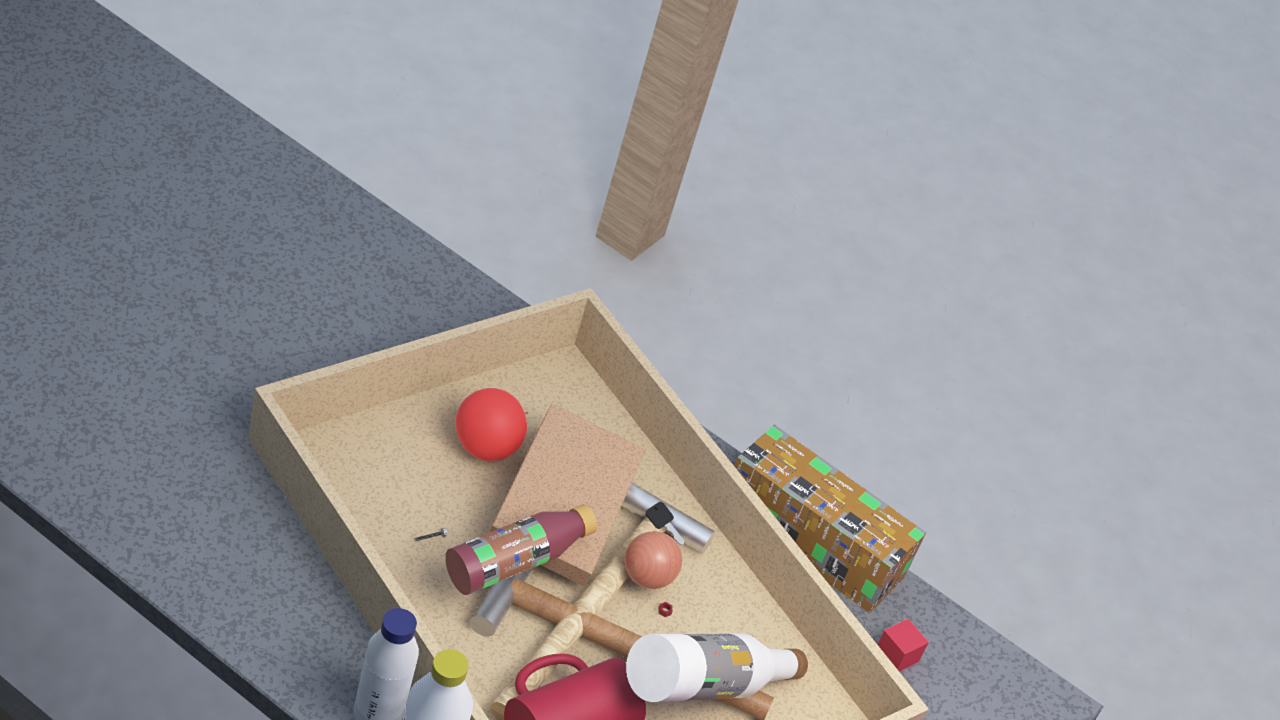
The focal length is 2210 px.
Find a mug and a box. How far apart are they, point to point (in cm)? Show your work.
Mug: at (576, 693), depth: about 199.5 cm
Box: at (831, 518), depth: about 221.5 cm
Difference in the image plane: about 28.7 cm
Depth difference = 221.5 - 199.5 = 22.0 cm
Total distance = sqrt(difference in the image plane^2 + depth difference^2) = sqrt(28.7^2 + 22.0^2) = 36.2 cm
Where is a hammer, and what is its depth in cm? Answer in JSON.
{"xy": [605, 587], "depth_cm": 215.0}
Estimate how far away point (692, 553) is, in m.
2.24
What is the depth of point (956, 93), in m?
4.54
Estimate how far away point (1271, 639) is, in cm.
365.7
